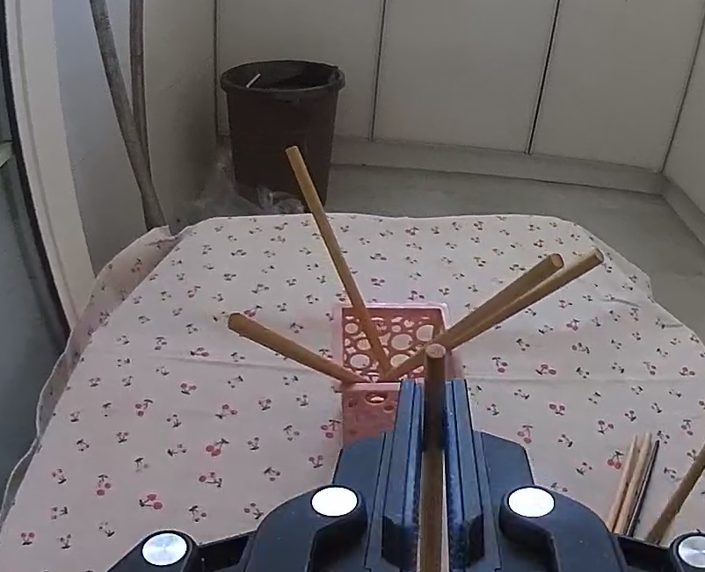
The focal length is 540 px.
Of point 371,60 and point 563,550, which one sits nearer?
point 563,550

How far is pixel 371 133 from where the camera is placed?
4.332 ft

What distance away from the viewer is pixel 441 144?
4.353ft

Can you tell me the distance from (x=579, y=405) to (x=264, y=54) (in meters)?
1.098

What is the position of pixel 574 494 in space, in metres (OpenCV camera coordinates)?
(0.157, 0.155, 0.351)

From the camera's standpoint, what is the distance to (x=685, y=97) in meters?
1.169

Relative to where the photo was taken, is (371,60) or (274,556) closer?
(274,556)

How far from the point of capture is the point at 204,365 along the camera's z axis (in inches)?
17.83

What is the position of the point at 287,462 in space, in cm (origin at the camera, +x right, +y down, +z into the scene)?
(-4.9, 12.7, 37.8)

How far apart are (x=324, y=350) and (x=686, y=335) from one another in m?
0.378

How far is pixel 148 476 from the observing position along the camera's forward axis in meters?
0.357

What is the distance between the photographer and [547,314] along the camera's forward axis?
1.662ft

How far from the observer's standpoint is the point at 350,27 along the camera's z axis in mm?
1156

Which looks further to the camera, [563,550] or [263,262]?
[263,262]

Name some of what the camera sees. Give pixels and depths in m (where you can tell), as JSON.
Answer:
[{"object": "pink lattice holder", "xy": [394, 340], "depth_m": 0.368}, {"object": "cherry-print table", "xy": [191, 446], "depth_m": 0.382}, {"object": "wooden chopstick", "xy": [430, 534]}, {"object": "dark waste bin", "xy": [283, 121], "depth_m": 1.016}]

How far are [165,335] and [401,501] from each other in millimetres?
442

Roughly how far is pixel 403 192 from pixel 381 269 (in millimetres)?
755

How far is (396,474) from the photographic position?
3.44 inches
